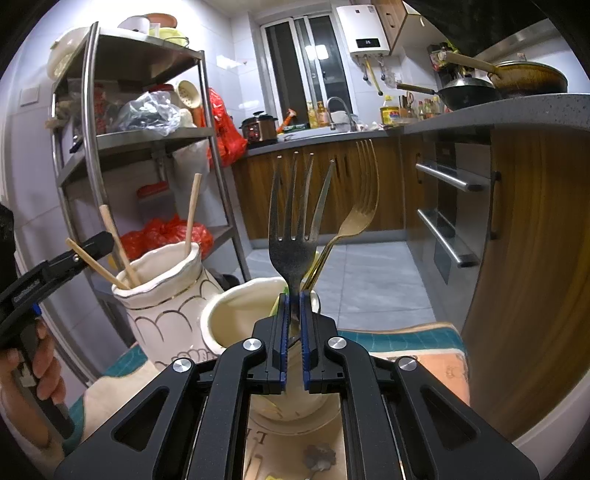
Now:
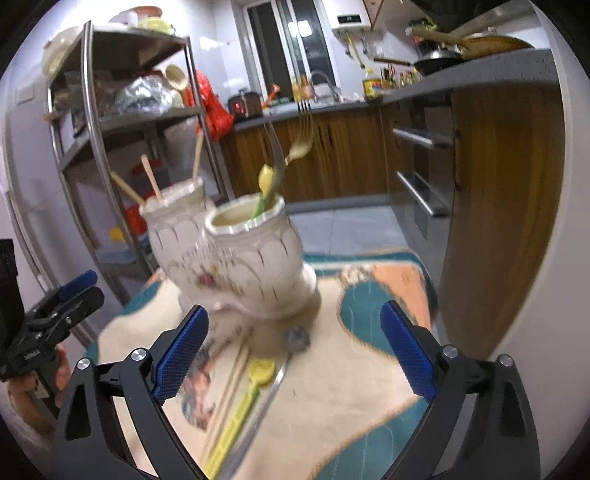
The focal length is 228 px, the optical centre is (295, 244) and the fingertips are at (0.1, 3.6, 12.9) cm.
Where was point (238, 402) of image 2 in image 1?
out of view
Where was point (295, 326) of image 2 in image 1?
[319, 445]
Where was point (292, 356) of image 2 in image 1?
[316, 474]
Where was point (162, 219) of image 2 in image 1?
[141, 306]
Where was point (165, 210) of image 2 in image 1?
[143, 296]
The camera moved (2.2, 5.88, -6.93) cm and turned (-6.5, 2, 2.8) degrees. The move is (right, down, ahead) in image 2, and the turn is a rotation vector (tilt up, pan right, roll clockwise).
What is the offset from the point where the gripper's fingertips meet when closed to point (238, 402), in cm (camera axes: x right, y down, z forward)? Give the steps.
Same point in image 1: out of view, so can't triangulate
Estimated depth ~ 15.8 cm
Right of the camera ~ -4.9 cm
Down from the camera ~ 13.8 cm
Offset = (right, down, depth) - fingertips = (-4.9, 13.8, 15.8) - (0.1, 3.6, 12.9) = (-5.0, 10.2, 2.9) cm
Between the fingers? no
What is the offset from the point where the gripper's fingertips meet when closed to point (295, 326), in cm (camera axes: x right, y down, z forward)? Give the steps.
Same point in image 1: (319, 445)
Lens distortion: too large to triangulate
Estimated depth ~ 21.5 cm
Right of the camera ~ 0.0 cm
Down from the camera ~ 8.2 cm
Offset = (right, down, depth) - fingertips = (0.0, 8.2, 21.5) - (0.1, 3.6, 12.9) = (-0.1, 4.6, 8.6) cm
Between the fingers? no
